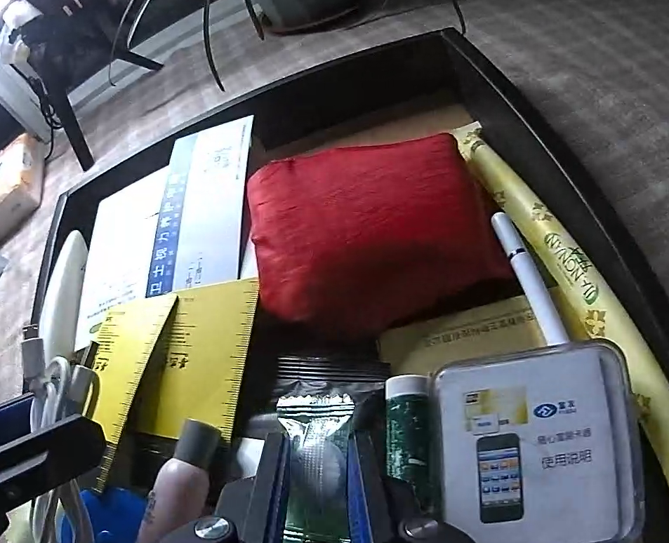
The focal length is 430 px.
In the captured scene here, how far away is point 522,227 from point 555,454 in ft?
0.379

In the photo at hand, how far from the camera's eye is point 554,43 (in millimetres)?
300

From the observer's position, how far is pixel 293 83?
0.274 metres

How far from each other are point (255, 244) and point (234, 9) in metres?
0.457

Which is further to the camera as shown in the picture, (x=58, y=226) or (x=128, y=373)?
(x=58, y=226)

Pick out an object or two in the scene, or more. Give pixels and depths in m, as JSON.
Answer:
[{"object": "small green sachet", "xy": [314, 464], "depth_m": 0.118}]

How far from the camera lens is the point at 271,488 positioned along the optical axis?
0.283 feet

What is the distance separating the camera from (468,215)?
0.186 metres

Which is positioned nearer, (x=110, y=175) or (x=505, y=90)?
(x=505, y=90)

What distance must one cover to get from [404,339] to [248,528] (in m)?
0.120

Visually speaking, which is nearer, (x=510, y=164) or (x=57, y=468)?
(x=57, y=468)

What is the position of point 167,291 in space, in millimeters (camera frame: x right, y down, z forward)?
(-82, 8, 200)

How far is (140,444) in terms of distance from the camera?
0.526 feet

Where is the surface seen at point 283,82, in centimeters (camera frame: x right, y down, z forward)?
(-3.3, -13.0, 27.4)

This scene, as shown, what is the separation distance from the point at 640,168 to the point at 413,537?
0.849ft

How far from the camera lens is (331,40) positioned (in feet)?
1.263

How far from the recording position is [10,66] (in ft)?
1.373

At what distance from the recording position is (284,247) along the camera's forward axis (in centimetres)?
17.9
